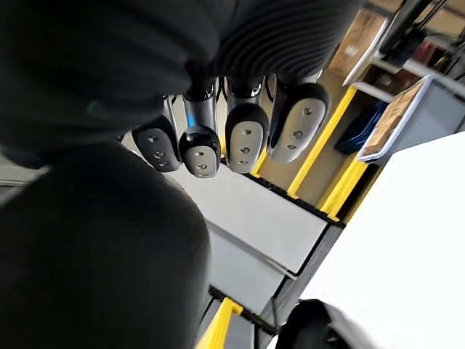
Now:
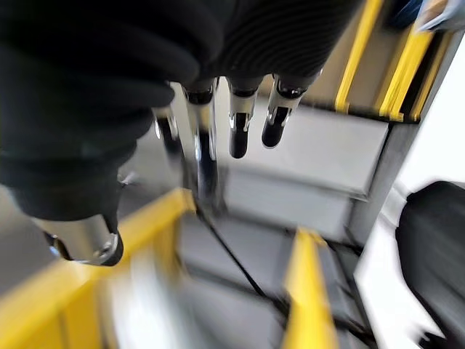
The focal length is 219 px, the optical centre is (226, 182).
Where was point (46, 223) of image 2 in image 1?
on the gripper
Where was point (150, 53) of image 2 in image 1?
on the gripper
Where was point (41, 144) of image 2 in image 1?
on the gripper
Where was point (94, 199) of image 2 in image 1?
on the gripper
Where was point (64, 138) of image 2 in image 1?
on the gripper
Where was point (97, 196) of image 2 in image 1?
on the gripper
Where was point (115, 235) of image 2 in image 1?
on the gripper
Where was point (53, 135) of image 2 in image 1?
on the gripper
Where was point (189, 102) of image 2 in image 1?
on the gripper
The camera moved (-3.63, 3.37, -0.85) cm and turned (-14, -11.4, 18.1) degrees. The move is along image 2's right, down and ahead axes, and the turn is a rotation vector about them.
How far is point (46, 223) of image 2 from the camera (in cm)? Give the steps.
Match in image 1: it moves with the camera, so can't triangulate
Estimated depth ≈ 6.1 cm
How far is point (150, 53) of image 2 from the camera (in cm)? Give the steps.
Match in image 1: it moves with the camera, so can't triangulate
Estimated depth ≈ 5.0 cm
